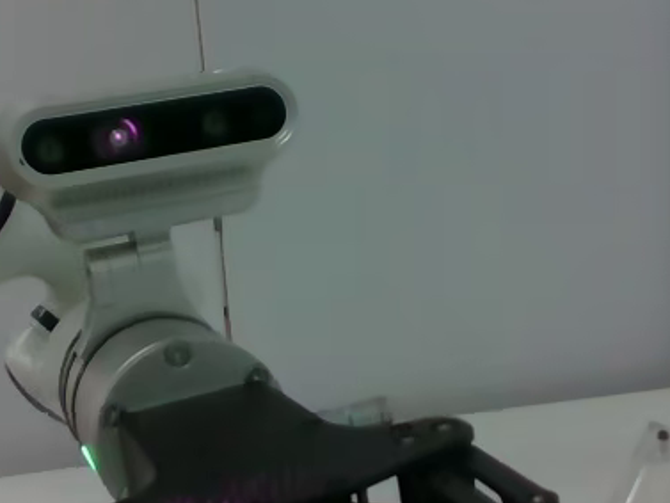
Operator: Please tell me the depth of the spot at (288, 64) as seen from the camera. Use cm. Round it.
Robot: 71 cm
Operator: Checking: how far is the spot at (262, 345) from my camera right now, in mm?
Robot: 764 mm
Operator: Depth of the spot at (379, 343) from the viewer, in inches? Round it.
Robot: 31 in
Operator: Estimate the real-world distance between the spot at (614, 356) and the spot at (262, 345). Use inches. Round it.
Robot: 10 in
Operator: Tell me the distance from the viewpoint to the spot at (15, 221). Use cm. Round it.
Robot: 40 cm
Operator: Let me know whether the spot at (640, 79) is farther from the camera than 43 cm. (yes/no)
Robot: Yes
